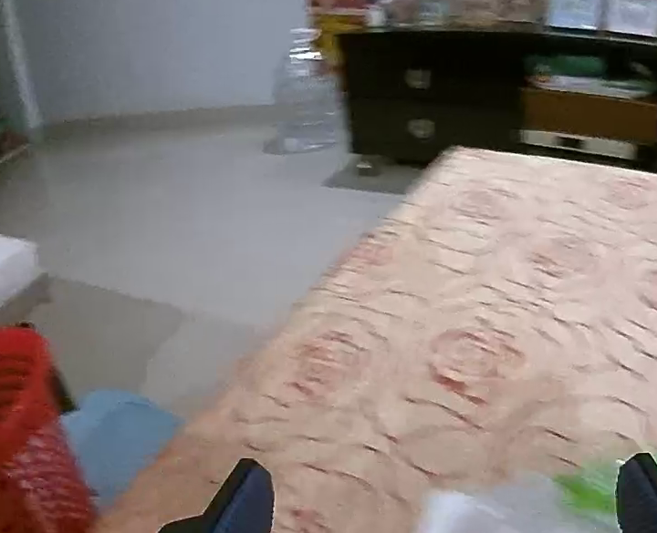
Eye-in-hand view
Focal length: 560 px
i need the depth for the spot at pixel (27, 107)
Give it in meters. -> 3.375 m
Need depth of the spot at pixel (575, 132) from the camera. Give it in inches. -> 51.7 in
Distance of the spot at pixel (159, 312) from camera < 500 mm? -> no
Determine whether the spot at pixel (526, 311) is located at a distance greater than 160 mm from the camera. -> yes
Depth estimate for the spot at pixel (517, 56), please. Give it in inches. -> 50.7 in
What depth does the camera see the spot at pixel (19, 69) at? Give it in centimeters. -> 324.6 cm
